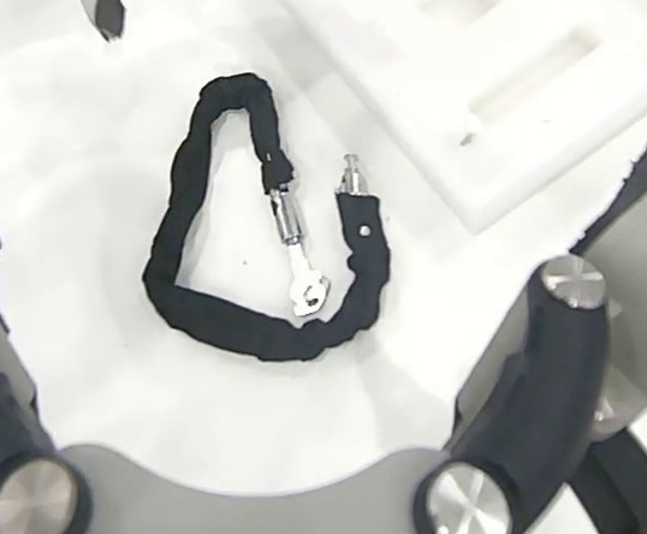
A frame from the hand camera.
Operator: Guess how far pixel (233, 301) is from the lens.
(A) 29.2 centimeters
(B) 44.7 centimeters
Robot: B
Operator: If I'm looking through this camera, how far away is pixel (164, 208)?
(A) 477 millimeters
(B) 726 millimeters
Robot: A
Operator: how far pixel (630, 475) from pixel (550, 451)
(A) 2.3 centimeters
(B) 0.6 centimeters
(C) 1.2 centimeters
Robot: A
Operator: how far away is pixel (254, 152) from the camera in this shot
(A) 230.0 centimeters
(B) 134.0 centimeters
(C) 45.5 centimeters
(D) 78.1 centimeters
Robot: C
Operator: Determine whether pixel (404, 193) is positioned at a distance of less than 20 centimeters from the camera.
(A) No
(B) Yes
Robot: A
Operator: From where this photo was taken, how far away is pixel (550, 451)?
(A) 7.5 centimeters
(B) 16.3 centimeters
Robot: A
